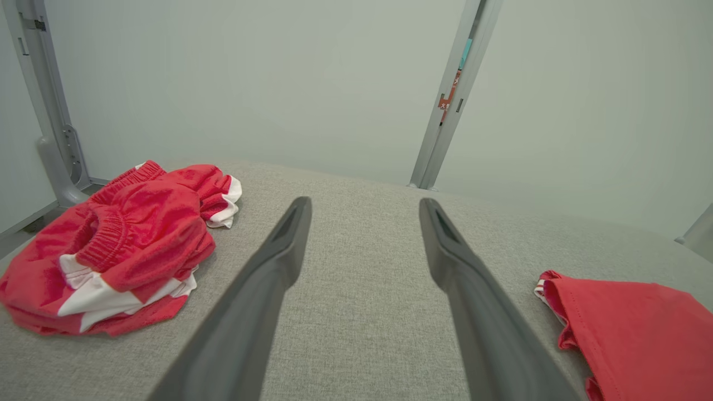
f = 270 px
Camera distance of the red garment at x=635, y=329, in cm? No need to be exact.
23
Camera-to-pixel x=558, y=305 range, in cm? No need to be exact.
26
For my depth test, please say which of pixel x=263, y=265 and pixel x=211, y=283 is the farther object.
pixel x=211, y=283
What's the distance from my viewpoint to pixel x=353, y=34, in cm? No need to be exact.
63
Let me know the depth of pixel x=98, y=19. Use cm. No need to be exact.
61
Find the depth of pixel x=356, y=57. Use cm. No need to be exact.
65
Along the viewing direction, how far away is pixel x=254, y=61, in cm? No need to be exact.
66
